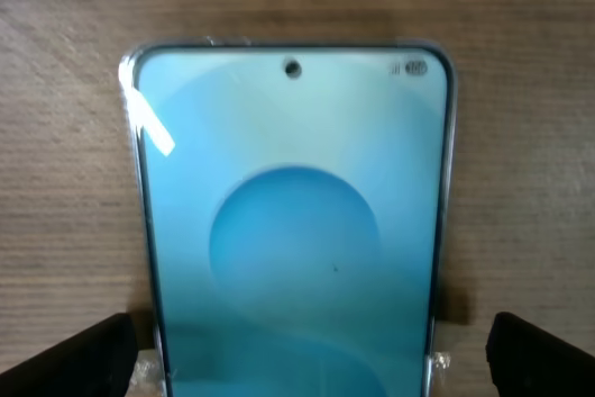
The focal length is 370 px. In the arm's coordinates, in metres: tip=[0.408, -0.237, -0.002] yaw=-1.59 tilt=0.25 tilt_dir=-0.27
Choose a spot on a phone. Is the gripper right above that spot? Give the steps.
Phone: pixel (314, 377)
Spot straight below the gripper: (311, 332)
Offset right in the picture ≈ 0.001 m
Offset up in the picture ≈ -0.012 m
Picture right, in the arm's axes = (cos(yaw), sin(yaw)) = (cos(-1.59), sin(-1.59)) = (-0.019, -1.000)
Picture up, in the arm's axes = (-sin(yaw), cos(yaw)) = (1.000, -0.019)
Move = offset right · picture right + offset up · picture up = 0.001 · (-0.019, -1.000) + (-0.012) · (1.000, -0.019) = (-0.012, -0.001) m
New position = tip + move = (0.408, -0.237) + (-0.012, -0.001) = (0.396, -0.238) m
Length of the move = √((-0.012)² + (-0.001)²) = 0.012 m
Lined up (within 0.02 m)? 0.012 < 0.02, so yes
